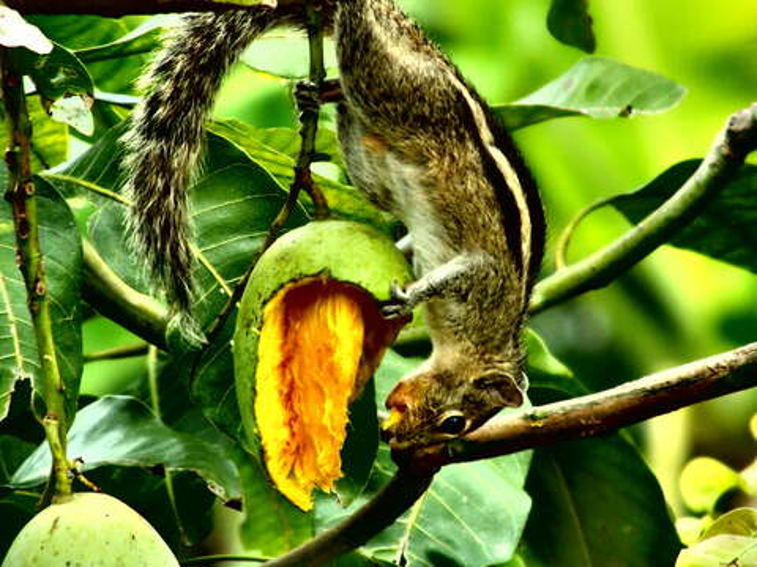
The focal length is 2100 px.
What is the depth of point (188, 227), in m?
0.784
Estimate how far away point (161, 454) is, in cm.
82.2
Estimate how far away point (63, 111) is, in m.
0.737
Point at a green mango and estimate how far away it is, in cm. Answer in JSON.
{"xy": [328, 356], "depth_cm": 67.4}
